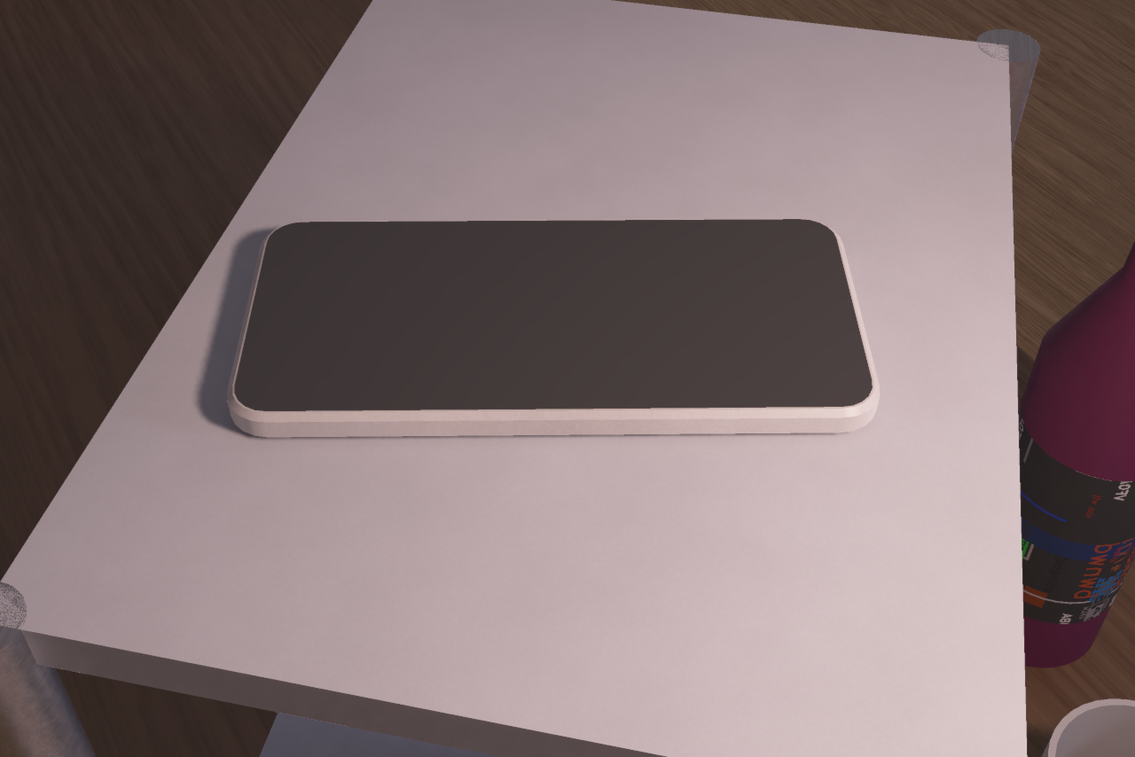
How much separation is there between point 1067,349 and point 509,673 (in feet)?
1.369

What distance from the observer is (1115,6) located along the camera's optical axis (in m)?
2.796

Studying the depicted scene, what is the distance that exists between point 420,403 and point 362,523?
0.104 feet

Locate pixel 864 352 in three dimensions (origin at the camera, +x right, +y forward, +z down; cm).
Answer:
(7.1, 32.3, -0.6)

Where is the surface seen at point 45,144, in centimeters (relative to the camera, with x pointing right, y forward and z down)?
(-40.7, 106.2, -18.3)

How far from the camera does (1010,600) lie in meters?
0.282

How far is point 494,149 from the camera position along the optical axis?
39.6 centimetres

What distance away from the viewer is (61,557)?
0.289 metres

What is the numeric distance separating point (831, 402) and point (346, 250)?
129mm

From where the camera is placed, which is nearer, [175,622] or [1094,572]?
[175,622]

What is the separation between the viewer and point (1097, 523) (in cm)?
63.9

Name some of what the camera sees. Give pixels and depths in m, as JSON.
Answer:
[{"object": "phone", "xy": [551, 330], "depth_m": 0.328}]

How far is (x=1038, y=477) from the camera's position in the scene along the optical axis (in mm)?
642

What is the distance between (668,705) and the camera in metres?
0.264

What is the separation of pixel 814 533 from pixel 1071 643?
0.476m

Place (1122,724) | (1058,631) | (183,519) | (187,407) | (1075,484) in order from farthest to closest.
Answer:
(1058,631) → (1075,484) → (1122,724) → (187,407) → (183,519)

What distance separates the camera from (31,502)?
0.802 meters

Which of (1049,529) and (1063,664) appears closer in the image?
(1049,529)
